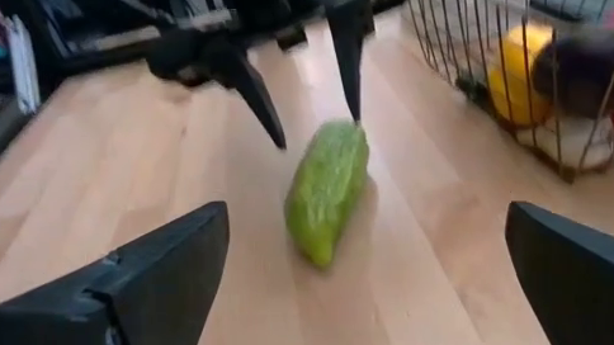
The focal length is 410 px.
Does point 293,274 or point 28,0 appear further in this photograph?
point 28,0

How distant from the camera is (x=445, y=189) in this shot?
300mm

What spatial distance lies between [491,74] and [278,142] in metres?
0.20

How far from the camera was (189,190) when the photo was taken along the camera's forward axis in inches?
14.08

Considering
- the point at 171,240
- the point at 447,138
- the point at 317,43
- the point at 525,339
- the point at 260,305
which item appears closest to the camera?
the point at 171,240

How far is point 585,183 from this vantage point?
10.91 inches

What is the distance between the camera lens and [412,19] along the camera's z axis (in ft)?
1.86

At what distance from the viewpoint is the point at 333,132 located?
0.30 meters

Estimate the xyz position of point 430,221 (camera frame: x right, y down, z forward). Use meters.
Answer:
(0.084, 0.033, 0.279)

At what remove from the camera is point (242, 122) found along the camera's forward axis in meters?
0.44

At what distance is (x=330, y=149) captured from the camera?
0.950ft

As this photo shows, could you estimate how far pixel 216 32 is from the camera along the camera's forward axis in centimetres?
27.8

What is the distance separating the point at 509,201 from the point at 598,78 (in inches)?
3.74

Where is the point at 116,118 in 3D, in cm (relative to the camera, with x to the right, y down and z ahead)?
(-23.0, -6.5, 50.6)

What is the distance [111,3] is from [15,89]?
18.6 cm

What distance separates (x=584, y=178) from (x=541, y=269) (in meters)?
0.24

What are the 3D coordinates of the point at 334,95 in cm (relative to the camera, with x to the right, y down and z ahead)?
(3.0, -8.4, 44.8)

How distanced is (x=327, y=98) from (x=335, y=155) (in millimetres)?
176

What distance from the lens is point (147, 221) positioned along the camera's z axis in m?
0.34

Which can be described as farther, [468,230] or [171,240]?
[468,230]

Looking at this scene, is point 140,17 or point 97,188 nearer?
point 97,188

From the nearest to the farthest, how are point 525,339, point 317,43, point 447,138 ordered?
point 525,339 → point 447,138 → point 317,43

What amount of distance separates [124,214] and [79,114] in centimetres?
26.1
